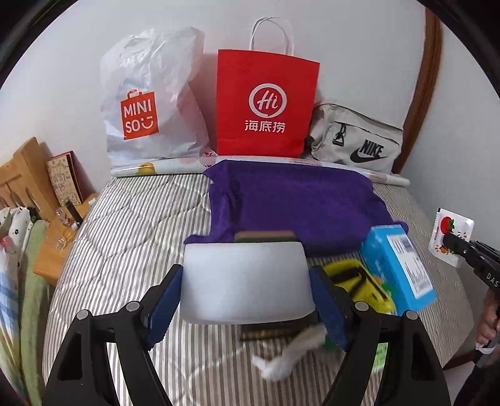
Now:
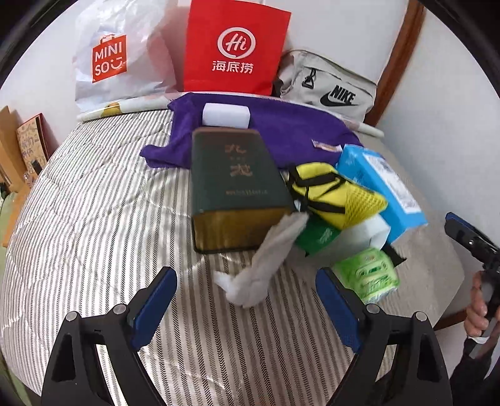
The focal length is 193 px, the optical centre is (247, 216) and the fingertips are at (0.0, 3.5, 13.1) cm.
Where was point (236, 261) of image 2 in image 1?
[270, 347]
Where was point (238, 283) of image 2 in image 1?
[271, 365]
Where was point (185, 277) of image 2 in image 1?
[230, 358]
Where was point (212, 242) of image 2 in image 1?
[252, 333]
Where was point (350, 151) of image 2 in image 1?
[376, 235]
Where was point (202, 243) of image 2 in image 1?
[244, 334]
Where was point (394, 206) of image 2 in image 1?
[406, 292]
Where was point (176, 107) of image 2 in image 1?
[212, 178]
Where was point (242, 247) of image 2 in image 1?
[275, 335]
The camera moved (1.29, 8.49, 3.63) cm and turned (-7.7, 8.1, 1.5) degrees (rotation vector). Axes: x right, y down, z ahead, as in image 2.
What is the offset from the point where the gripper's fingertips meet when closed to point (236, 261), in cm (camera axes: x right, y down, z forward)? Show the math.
Same point in image 1: (270, 347)
Lens distortion: too large to triangulate
Depth by eye ~ 17.2 cm
Right of the camera = (x - centre x) * depth / focal length = (236 - 247) * 17.2 / 193 = -1.0 cm
Down from the camera = (y - centre y) * depth / focal length = (261 - 216) * 17.2 / 193 = 4.0 cm
Offset = (right, down, depth) - fingertips = (-1.0, 4.0, 17.2) - (0.0, 3.5, 13.1) = (-1.0, 0.5, 4.1) cm
If I closed now, would that point be between the fingertips? no
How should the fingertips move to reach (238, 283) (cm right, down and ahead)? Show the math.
Same point in image 1: (271, 365)
Lens distortion: too large to triangulate
Depth by eye ~ 14.7 cm
Right of the camera ~ -0.7 cm
Down from the camera ~ 5.3 cm
Offset = (right, down, depth) - fingertips = (-0.7, 5.3, 14.7) - (0.0, 3.5, 13.1) = (-0.7, 1.8, 1.6) cm
If I closed now, would that point be between the fingertips? no
